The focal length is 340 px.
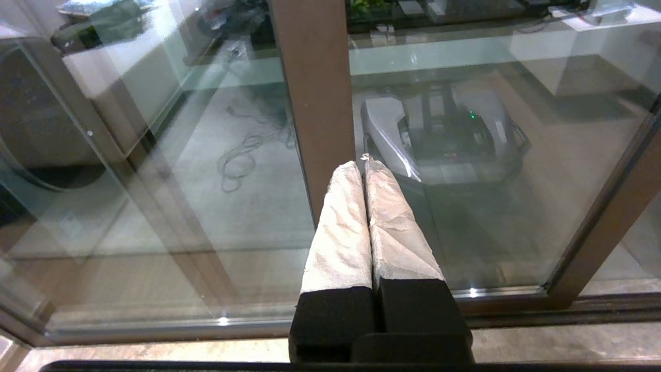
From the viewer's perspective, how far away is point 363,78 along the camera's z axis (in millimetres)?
481

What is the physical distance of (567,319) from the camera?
977 mm

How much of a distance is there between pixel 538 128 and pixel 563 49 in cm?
13.1

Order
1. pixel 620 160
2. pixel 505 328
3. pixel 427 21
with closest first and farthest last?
pixel 427 21 < pixel 620 160 < pixel 505 328

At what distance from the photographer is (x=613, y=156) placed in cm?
60.9

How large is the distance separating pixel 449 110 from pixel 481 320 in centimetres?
73.2

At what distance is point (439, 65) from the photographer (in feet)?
1.560

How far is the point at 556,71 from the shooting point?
0.480 meters

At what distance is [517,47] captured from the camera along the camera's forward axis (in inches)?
17.94

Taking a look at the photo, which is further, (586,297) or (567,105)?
(586,297)

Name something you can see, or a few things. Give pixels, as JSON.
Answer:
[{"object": "door glass", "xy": [490, 206]}]

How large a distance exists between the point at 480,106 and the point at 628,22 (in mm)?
201

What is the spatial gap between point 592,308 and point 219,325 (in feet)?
3.736

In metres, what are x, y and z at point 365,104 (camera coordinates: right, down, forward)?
(0.052, -0.132, 0.512)

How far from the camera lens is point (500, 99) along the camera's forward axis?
20.11 inches

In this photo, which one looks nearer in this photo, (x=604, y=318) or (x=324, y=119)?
(x=324, y=119)

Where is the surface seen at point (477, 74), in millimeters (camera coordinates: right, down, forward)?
(213, -170, 485)

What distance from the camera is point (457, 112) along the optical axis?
0.531 metres
